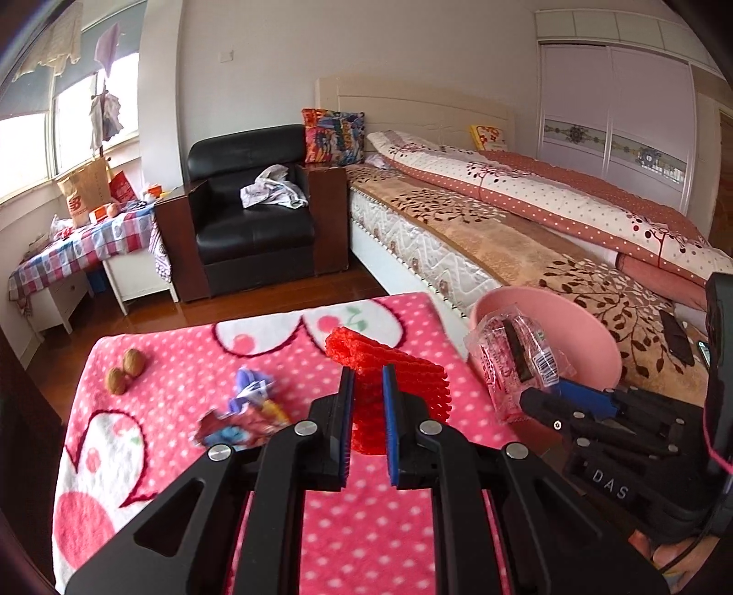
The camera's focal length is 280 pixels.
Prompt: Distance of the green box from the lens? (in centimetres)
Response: not in frame

Prompt: Give me the depth of the bed at <527, 220>. (in centimetres)
Response: around 70.7 centimetres

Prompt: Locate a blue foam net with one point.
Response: not in this picture

Prompt: Does the photo show a pink dotted blanket?
Response: yes

Prompt: distance from camera to the black armchair? (in centimetres)
Response: around 120.3 centimetres

